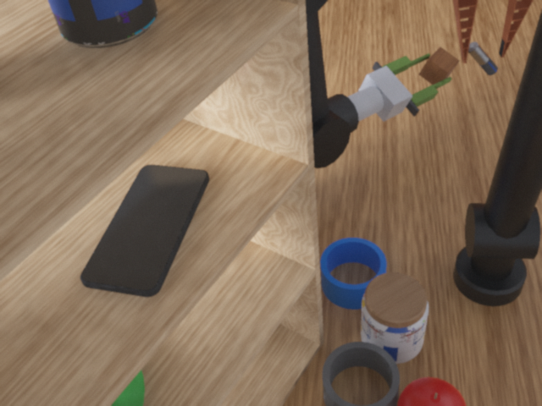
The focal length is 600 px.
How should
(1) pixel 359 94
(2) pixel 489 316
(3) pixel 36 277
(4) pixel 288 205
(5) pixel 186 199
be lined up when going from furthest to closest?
(1) pixel 359 94 → (2) pixel 489 316 → (4) pixel 288 205 → (5) pixel 186 199 → (3) pixel 36 277

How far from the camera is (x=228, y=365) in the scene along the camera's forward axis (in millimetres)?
608

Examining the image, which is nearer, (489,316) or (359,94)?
(489,316)

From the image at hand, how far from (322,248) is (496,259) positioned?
259 millimetres

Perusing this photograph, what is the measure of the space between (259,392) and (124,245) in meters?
0.344

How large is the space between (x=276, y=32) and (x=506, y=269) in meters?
0.519

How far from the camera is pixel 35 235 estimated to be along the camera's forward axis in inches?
12.20

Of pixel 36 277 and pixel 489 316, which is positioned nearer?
pixel 36 277

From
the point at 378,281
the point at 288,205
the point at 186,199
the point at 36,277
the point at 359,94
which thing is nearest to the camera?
the point at 36,277

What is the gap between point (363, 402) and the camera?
29.45 inches

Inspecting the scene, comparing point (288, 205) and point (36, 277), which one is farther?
point (288, 205)

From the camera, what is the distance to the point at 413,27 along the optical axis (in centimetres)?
134.3

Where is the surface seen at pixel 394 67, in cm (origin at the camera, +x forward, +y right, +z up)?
(99.3, 20.4, 22.5)

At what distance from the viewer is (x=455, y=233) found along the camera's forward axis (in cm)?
92.1

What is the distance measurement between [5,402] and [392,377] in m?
0.452

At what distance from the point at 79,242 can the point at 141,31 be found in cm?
19.7

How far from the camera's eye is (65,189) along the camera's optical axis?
1.080ft

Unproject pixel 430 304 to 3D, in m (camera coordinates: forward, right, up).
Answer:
(0.837, 0.223, -0.143)

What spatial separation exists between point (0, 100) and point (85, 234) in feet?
0.540

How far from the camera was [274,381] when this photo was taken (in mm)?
768

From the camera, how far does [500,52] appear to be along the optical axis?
2.998ft

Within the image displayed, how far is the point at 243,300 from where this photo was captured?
66.2cm

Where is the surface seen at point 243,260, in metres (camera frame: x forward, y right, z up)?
(0.701, -0.032, -0.068)
